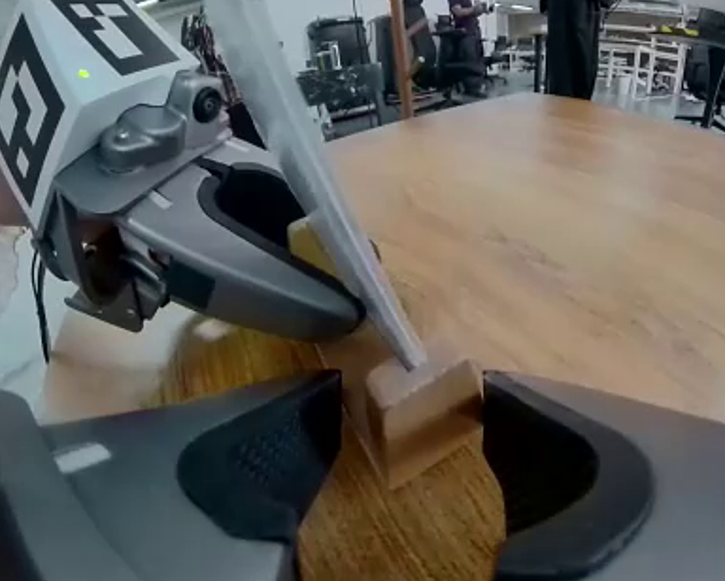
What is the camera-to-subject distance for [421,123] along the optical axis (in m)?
0.458

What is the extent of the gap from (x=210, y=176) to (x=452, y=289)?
143 millimetres

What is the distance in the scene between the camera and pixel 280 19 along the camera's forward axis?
1.933 meters

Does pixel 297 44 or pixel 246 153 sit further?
pixel 297 44

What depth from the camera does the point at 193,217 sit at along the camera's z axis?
98 mm

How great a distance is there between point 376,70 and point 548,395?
1.624m

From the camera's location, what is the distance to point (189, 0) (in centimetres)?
282.0

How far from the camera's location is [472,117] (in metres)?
0.441

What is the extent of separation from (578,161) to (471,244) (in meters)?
0.217

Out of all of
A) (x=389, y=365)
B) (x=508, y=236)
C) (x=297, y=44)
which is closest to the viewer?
(x=389, y=365)

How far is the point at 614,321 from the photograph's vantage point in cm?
12.2

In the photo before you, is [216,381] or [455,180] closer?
[216,381]

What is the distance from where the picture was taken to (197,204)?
0.337 ft

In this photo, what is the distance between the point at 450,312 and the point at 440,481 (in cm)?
8.5

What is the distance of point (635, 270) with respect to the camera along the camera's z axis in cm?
13.7

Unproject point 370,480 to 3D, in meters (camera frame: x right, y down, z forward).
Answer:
(0.001, 0.080, 0.114)

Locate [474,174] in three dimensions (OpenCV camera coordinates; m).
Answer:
(0.118, -0.121, 0.270)

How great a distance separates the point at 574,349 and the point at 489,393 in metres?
0.071

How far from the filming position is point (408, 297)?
172mm

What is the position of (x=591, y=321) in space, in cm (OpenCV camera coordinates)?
(12.1, 2.2, 12.7)

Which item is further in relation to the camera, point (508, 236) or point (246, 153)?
point (508, 236)

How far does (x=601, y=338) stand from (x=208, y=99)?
0.232m

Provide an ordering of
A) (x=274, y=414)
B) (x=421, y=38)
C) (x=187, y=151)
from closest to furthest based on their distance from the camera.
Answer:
(x=274, y=414) < (x=187, y=151) < (x=421, y=38)
